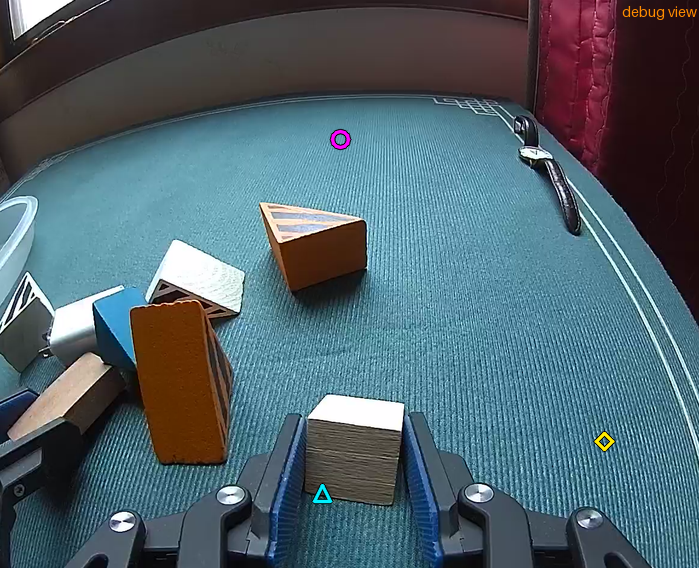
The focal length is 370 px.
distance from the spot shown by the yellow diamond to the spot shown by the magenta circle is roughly 0.294 m
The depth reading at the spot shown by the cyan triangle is 0.106 m.
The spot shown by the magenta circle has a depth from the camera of 0.310 m.
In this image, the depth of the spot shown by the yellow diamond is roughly 0.108 m.
